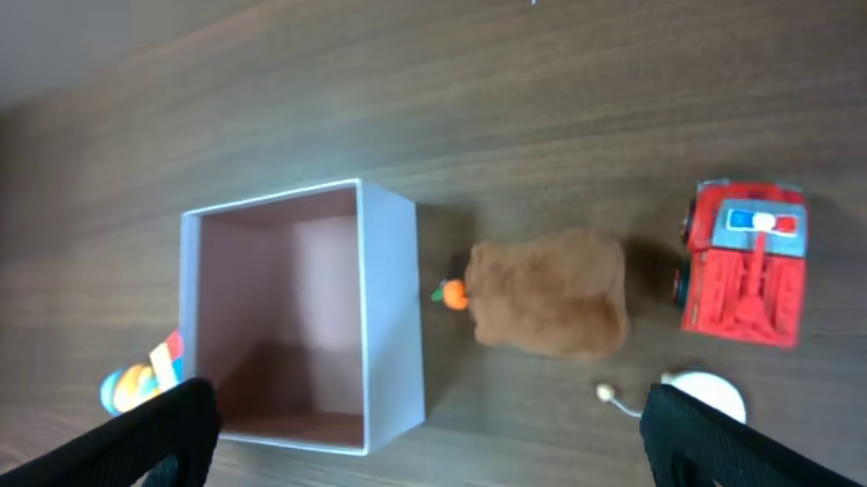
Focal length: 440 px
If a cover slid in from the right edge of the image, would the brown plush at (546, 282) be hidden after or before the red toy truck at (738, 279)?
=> After
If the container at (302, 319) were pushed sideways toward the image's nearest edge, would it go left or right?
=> Left
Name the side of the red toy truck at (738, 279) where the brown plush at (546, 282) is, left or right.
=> Left
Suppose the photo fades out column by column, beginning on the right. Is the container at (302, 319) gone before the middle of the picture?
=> No
